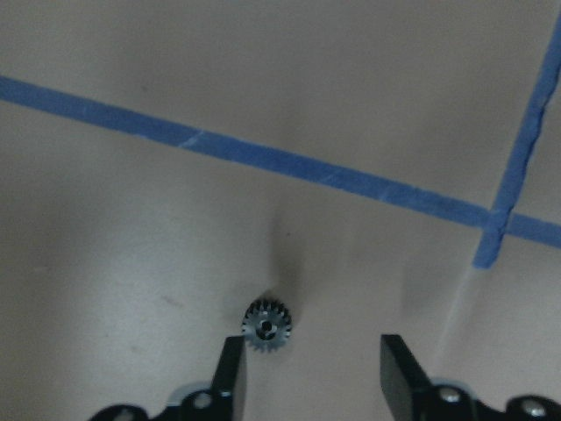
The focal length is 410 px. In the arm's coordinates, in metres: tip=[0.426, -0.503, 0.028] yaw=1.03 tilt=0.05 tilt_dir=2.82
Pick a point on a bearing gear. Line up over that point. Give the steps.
Bearing gear: at (268, 326)
Where the gripper would land: (308, 327)
Offset right in the image ≈ -0.019 m
Offset up in the image ≈ 0.002 m
Image right, in the arm's axes = (cos(yaw), sin(yaw)) = (cos(1.03), sin(1.03)) = (0.515, 0.857)
Image up, in the arm's axes = (-sin(yaw), cos(yaw)) = (-0.857, 0.515)
Move = offset right · image right + offset up · image up = -0.019 · (0.515, 0.857) + 0.002 · (-0.857, 0.515) = (-0.011, -0.015) m
Goal = tip + move = (0.426, -0.503) + (-0.011, -0.015) = (0.415, -0.518) m
Distance to move = √((-0.011)² + (-0.015)²) = 0.019 m
Lined up before the move (within 0.02 m)? 0.019 < 0.02, so yes
